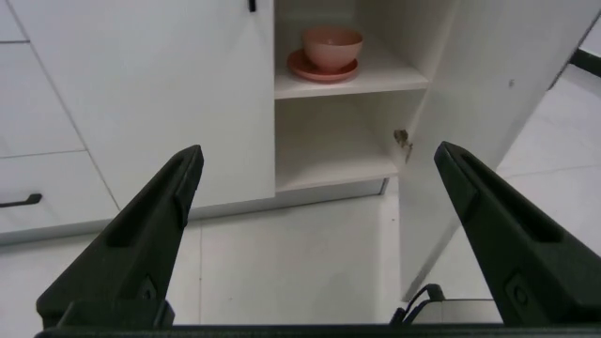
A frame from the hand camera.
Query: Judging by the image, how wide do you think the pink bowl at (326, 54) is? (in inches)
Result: Probably around 4.7 inches.
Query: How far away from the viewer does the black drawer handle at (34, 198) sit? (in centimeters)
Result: Its depth is about 65.8 centimeters.
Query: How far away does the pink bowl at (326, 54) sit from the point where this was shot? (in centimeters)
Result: The depth is 66.8 centimeters.
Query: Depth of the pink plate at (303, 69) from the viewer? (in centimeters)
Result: The depth is 69.0 centimeters.
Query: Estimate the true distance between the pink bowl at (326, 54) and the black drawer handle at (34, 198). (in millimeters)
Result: 703 millimeters or so.
